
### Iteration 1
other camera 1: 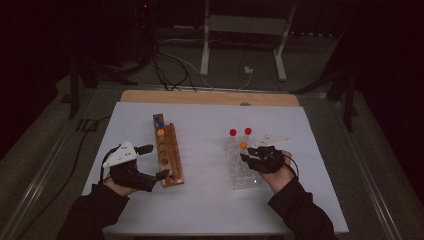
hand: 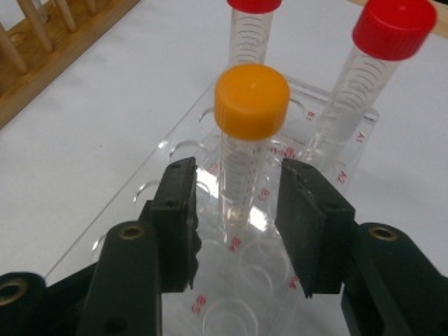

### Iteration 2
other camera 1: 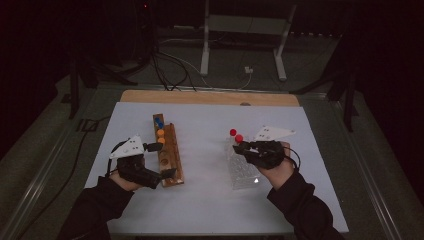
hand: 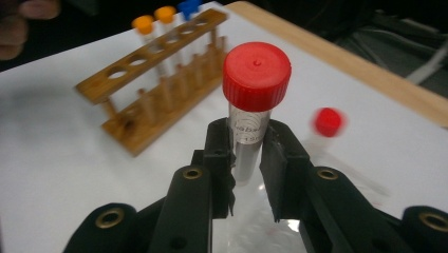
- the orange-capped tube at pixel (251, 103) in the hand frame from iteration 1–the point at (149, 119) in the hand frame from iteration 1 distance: 167 mm
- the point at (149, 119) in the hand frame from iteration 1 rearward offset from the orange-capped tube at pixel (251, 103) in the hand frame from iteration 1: 152 mm
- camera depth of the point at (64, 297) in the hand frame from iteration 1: 62 mm
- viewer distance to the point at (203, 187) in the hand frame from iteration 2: 64 mm
